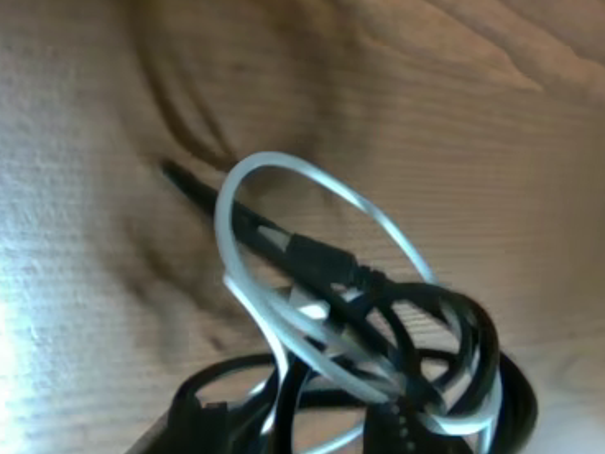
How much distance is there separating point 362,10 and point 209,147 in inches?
2.82

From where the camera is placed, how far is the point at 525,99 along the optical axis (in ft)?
0.838

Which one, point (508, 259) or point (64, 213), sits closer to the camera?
point (64, 213)

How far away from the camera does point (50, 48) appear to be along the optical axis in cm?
14.1

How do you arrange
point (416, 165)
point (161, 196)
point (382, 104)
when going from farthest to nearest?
point (416, 165), point (382, 104), point (161, 196)

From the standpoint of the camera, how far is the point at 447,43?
0.214 metres

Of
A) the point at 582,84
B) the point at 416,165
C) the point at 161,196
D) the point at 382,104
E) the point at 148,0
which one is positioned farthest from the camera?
the point at 582,84

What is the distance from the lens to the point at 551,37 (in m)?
0.246

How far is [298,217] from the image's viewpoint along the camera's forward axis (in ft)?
0.693

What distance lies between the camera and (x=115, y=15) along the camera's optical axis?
146mm

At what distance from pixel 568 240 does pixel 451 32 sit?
0.185 metres

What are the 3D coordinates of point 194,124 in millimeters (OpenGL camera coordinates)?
(-35, 33, -172)

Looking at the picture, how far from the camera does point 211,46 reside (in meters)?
0.164

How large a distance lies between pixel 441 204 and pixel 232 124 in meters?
0.119

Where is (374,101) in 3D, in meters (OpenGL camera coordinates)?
(0.027, 0.048, -0.207)

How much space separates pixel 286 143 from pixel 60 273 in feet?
0.289

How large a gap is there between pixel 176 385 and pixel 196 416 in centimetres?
13.9

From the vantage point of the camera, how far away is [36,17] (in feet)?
0.449

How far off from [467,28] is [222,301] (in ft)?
0.481

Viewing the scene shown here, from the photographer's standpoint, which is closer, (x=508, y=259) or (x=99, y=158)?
(x=99, y=158)

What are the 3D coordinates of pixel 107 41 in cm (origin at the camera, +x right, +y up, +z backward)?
(-5.4, 5.1, -14.8)

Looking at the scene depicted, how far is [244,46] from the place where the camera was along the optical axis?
0.170 meters

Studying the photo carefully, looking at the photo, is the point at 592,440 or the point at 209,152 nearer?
the point at 209,152
